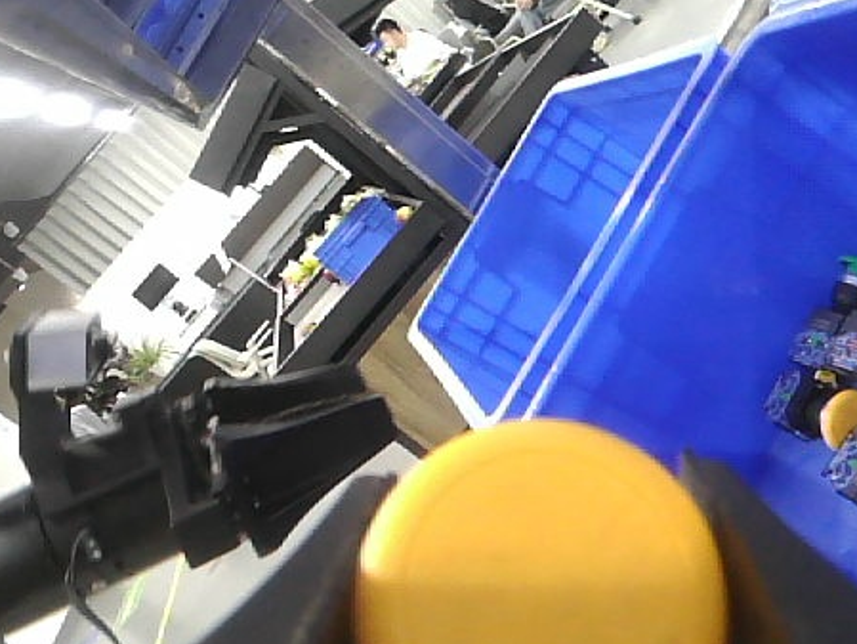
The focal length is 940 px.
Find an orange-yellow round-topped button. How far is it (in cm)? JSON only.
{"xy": [546, 612], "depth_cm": 9.0}
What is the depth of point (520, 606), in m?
0.090
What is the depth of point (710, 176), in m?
0.589
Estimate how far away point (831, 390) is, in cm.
56.5
